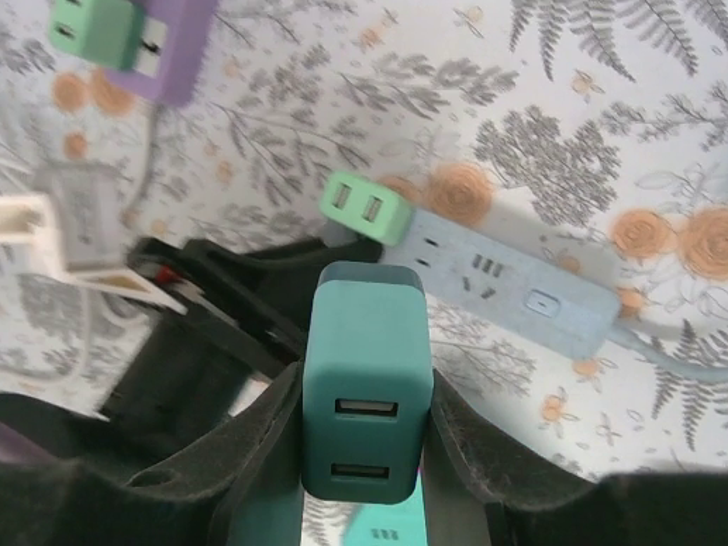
(1) Check which of the green plug located at (95,24) and the teal plug located at (366,369) is farther from the camera.
Solution: green plug
(2) Quick one: depth of the pale grey power strip? Report lengths in cm.
Solution: 31.1
(3) To pick up the teal plug located at (366,369), how wide is it across? Report lengths in cm.
Solution: 2.6
(4) How big is the teal plug located at (366,369) along its longest side? Report lengths in cm.
Solution: 5.8
